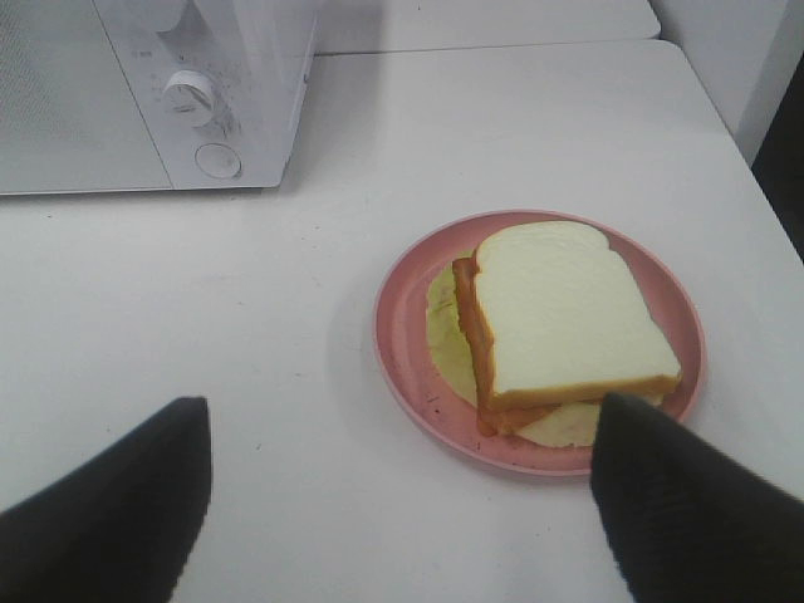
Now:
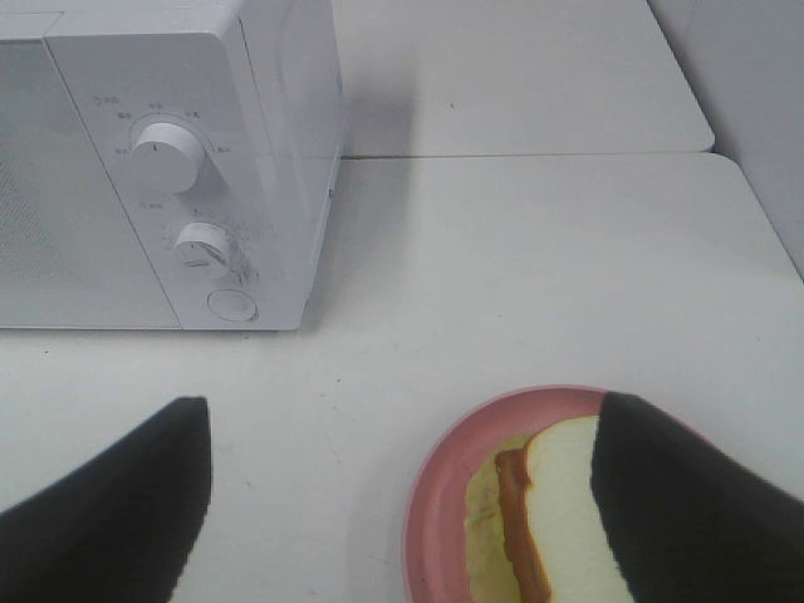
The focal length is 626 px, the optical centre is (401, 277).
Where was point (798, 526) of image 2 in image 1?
on the gripper
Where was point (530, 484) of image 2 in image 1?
[479, 271]
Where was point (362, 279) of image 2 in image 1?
[337, 151]
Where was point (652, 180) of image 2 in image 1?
[602, 62]
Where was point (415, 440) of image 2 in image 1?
[385, 267]
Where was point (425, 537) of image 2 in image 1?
[393, 329]
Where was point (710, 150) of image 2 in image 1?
[656, 37]
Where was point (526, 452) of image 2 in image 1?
[477, 250]
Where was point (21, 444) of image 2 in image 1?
[35, 286]
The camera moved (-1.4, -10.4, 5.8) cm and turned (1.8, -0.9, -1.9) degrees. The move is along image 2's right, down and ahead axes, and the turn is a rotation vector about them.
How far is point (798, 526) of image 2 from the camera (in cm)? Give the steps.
In image 1: it moves with the camera, so can't triangulate
Depth by eye ≈ 7.5 cm
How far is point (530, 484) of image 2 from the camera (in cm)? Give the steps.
In image 1: (479, 271)
Lens distortion: small
Without the rotation = (479, 271) rotated by (-1.8, 0.9, 1.9) degrees = (489, 293)
Disparity in y = 293 - 484 = -191 px
Pixels from centre = 293 - 277 = 16 px
Depth = (focal length * move down - pixels from centre * move ahead) / disparity = (626 * (-10.4) - 16 * 5.8) / (-191) = (-6510.4 - 92.8) / (-191) = -6603.2 / (-191) = 34.6 cm
